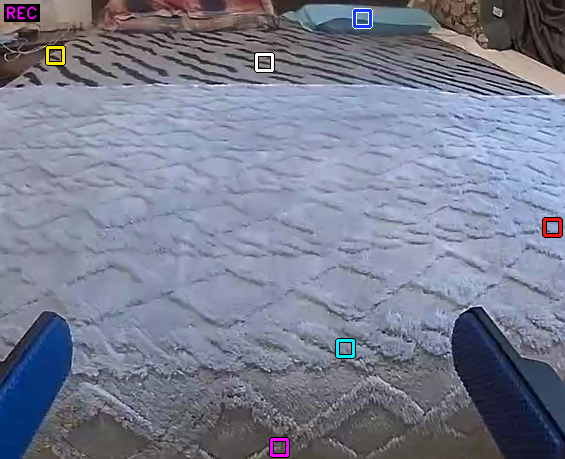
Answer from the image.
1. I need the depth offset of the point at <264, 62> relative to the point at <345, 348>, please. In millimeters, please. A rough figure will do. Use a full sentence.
Relative to the camera, the point at <264, 62> is deeper than the point at <345, 348> by 830 mm.
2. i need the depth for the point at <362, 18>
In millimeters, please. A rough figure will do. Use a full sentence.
As far as I can tell, the point at <362, 18> is 1631 mm from the camera.
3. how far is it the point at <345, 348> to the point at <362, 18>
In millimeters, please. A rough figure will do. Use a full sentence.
The estimated distance from the point at <362, 18> to the point at <345, 348> is 1587 mm.
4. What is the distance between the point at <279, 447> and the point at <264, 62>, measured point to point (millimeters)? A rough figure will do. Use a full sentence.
The 3D distance between the point at <279, 447> and the point at <264, 62> comes to 1035 mm.
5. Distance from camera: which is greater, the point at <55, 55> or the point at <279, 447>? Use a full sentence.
Of the point at <55, 55> and the point at <279, 447>, the more remote from the camera is the point at <55, 55>.
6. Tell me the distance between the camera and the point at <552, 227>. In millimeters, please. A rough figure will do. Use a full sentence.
In this image, the depth of the point at <552, 227> is roughly 463 mm.
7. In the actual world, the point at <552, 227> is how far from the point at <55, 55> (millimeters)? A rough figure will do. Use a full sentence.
Taking depth into account, the point at <552, 227> and the point at <55, 55> are 1352 mm apart.
